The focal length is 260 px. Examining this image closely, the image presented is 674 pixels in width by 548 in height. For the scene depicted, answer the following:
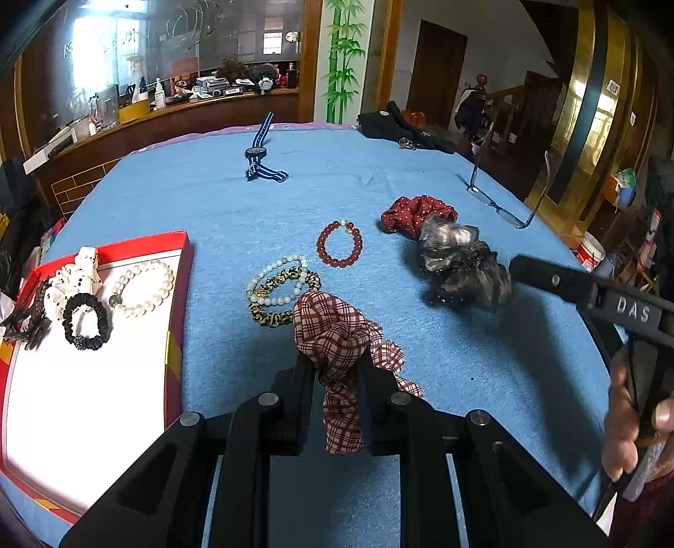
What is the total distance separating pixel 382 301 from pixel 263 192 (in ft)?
0.737

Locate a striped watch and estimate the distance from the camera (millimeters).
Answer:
[259,155], 413 millimeters

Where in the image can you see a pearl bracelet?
[143, 289]

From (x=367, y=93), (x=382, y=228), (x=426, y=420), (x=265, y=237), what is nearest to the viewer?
(x=426, y=420)

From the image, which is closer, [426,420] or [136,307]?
[426,420]

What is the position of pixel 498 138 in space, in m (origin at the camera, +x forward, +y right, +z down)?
(2.424, 2.068, -1.823)

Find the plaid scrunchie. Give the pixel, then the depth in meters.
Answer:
[337, 337], 0.104 meters

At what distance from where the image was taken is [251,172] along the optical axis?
0.347 metres

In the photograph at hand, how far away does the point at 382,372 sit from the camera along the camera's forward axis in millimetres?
95

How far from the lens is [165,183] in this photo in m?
0.346

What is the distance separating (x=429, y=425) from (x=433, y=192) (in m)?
0.389

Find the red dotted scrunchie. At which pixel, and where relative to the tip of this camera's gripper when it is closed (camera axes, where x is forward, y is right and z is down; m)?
(415, 213), offset (0.153, 0.094, -0.115)

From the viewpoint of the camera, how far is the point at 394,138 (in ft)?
1.838

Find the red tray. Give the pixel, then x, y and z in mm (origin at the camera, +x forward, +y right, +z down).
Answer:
(177, 304), at (173, -122, 17)

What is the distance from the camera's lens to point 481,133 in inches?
92.64

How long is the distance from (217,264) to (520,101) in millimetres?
3454

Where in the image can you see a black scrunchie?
(86, 322)

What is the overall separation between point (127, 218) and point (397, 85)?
4551 mm

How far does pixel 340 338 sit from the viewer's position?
0.340ft

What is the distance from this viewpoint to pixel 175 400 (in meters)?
0.131

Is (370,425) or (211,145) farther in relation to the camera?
(211,145)

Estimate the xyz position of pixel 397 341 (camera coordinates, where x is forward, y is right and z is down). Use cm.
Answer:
(19.5, 4.9, 4.6)

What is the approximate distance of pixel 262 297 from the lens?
0.202 metres
